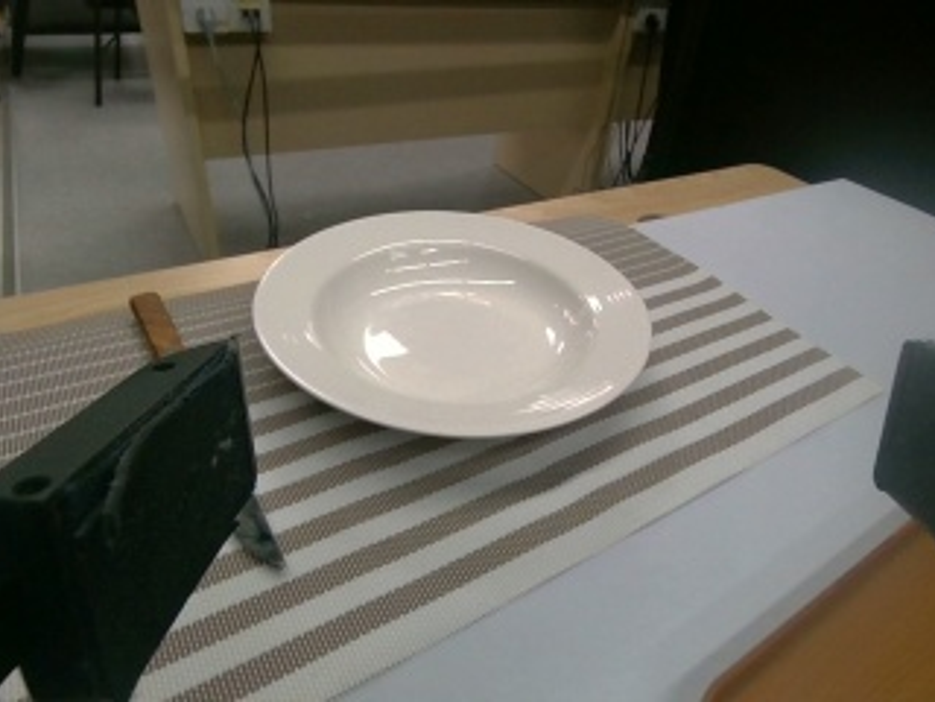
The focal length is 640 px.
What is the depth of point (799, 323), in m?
0.43
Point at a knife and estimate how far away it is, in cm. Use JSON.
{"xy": [153, 320], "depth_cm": 34.1}
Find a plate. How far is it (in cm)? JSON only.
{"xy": [451, 317], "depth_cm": 37.7}
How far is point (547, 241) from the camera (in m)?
0.41
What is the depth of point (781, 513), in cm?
29.3
